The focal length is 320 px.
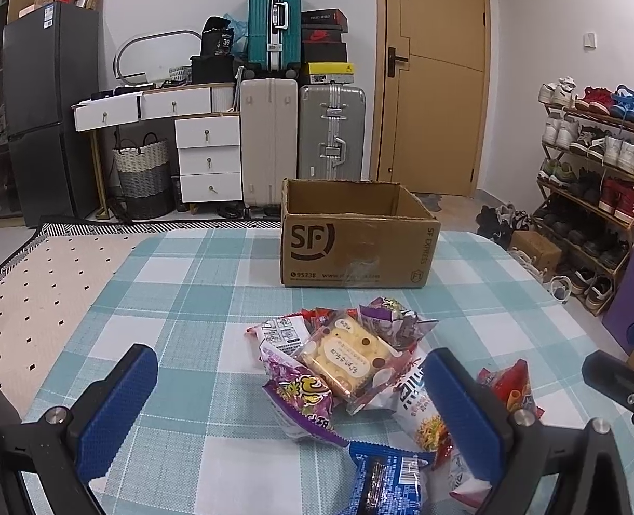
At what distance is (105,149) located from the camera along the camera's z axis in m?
1.96

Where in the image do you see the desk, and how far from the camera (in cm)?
(175, 293), 48.8 cm

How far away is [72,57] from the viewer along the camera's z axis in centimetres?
139.6

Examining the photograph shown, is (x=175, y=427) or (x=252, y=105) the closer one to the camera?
(x=175, y=427)

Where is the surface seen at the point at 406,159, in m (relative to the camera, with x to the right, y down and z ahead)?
(0.827, -0.894, 2.765)

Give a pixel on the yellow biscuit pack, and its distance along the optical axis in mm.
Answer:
(349, 357), 320 mm

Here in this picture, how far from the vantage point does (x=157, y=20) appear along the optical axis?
5.704ft

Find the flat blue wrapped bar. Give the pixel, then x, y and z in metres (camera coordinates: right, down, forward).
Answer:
(380, 492), at (0.059, 0.199, 0.215)

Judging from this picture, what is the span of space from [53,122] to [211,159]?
122.0 centimetres

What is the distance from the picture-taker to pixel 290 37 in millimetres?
1654

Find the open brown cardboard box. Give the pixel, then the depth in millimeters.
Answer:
[356, 246], 497 millimeters

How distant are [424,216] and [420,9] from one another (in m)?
2.75

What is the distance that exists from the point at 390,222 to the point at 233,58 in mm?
1772

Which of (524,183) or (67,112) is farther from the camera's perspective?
(524,183)

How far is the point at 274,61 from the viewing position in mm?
1711

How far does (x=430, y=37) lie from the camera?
223.9 centimetres

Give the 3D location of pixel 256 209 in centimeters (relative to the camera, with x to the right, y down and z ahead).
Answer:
(-40.7, -32.1, 211.8)

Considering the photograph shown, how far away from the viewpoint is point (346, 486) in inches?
9.71

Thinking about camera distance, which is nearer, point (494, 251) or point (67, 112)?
point (494, 251)

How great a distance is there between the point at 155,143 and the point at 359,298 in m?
1.97

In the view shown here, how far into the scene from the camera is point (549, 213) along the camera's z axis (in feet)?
5.82
